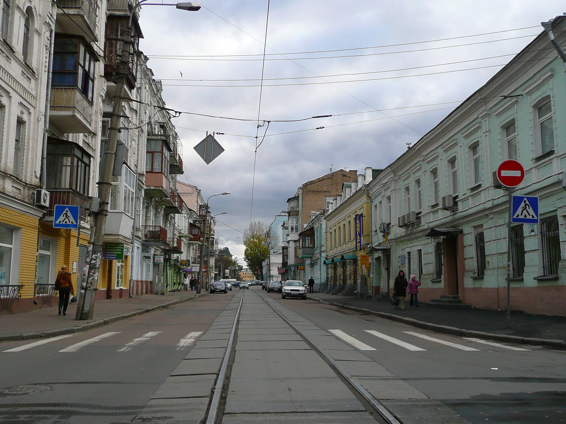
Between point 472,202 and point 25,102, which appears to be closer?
point 25,102

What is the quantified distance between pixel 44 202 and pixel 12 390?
14.0 m

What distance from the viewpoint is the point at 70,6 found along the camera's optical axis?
21.6 metres

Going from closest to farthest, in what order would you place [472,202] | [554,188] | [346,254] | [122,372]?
[122,372] < [554,188] < [472,202] < [346,254]

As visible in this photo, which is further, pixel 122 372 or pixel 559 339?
pixel 559 339

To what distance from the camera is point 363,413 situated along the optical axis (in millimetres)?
5530

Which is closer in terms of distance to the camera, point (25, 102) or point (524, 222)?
point (524, 222)

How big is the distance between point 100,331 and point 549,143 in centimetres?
1416

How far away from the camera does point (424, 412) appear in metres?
5.53

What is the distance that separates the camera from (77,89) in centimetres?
2115

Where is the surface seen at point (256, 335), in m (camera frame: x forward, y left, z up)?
(12.94, 0.62, -2.96)

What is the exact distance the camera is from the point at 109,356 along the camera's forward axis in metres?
9.47

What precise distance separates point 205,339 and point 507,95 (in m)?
13.6

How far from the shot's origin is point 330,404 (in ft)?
19.2

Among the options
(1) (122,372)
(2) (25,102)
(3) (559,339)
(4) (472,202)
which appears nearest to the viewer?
(1) (122,372)

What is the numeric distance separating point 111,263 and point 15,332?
19329mm

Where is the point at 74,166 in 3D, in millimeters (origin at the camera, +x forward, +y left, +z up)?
(21668, 8312, 1831)

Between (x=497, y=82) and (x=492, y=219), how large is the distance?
4.94m

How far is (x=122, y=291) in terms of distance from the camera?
3368cm

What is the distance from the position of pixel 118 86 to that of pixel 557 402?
14274 millimetres

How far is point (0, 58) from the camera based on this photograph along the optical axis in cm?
1657

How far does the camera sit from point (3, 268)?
17749 mm

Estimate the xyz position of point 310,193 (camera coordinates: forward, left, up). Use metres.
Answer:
(78.52, -4.03, 2.62)
